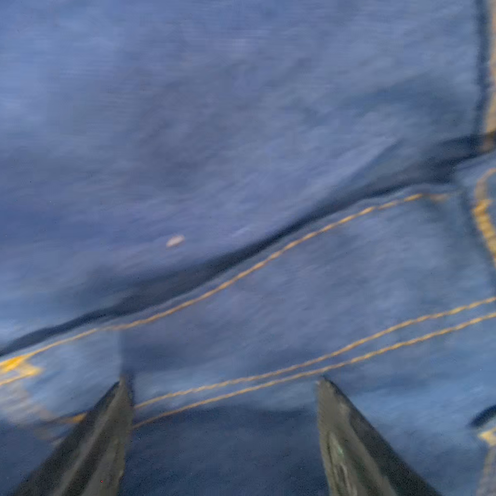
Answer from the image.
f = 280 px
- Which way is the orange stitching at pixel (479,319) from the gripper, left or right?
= right
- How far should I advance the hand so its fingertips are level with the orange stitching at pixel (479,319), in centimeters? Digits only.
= 0.9
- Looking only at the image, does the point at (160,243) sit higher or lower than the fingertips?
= higher
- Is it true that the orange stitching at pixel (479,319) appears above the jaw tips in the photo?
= yes
